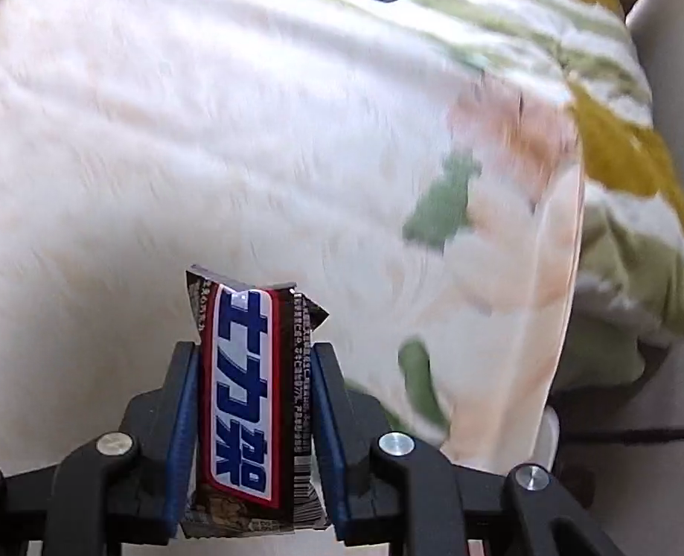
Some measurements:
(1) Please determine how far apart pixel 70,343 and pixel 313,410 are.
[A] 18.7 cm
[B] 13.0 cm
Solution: [B]
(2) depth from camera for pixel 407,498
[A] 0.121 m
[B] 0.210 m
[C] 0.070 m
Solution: [C]
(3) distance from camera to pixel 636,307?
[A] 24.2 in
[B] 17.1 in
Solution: [B]
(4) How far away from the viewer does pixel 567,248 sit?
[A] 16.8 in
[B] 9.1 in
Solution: [B]
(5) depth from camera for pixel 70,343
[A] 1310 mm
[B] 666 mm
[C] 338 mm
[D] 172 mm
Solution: [D]
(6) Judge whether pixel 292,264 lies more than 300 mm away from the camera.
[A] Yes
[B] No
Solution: [B]
